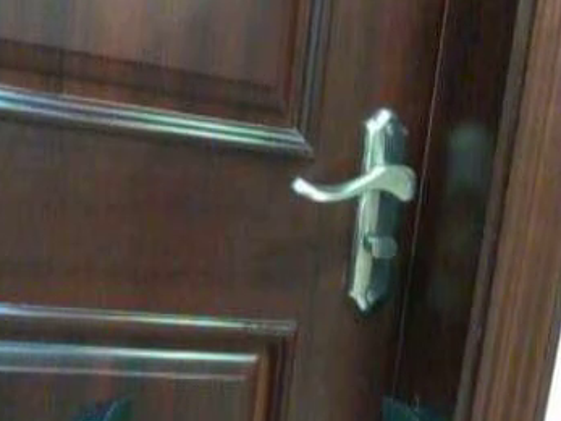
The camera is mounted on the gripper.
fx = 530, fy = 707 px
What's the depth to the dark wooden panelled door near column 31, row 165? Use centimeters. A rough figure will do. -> It's 43 centimeters away.
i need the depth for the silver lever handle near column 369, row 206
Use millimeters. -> Around 524 millimeters.
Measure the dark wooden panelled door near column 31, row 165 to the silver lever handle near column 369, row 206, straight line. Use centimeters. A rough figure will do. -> They're about 31 centimeters apart.
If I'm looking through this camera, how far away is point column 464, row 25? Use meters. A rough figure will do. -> 0.51 meters or so.
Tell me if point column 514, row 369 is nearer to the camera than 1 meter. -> yes
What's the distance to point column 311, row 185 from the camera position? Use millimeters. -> The camera is 470 millimeters from point column 311, row 185.
